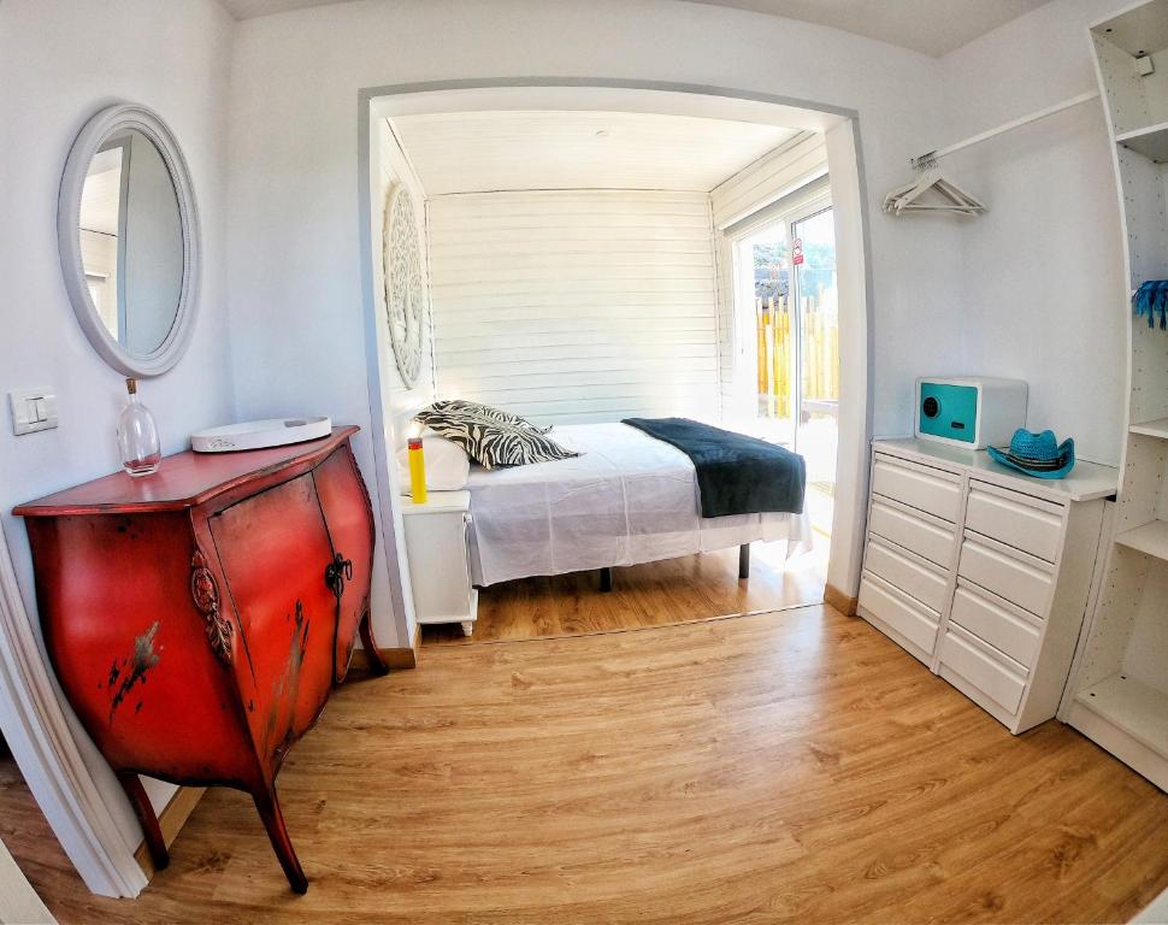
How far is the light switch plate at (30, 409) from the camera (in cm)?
117.3
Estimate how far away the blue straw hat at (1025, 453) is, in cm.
180.4
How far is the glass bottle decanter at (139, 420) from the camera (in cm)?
135.6
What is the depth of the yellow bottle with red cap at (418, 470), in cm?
243.4
